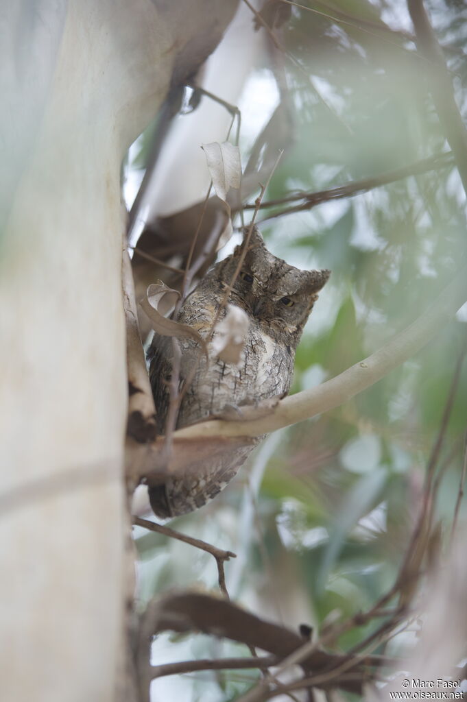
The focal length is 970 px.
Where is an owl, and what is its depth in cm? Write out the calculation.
Pixel: (223, 379)
Edges: (164, 516), (273, 257)
Size in the image = sqrt((273 - 164)**2 + (516 - 257)**2) = 281 px
Actual size ~ 19.2 cm
Depth = focal length * actual size / size in the image = 970 * 19.2 / 281 = 66.3 cm
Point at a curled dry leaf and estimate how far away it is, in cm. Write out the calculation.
Pixel: (224, 176)
Edges: (221, 247), (223, 144)
Size in the image = sqrt((223 - 221)**2 + (247 - 144)**2) = 103 px
Actual size ~ 6.5 cm
Depth = focal length * actual size / size in the image = 970 * 6.5 / 103 = 61.2 cm
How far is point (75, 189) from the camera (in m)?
0.534
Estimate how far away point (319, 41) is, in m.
0.860
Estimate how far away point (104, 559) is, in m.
0.451
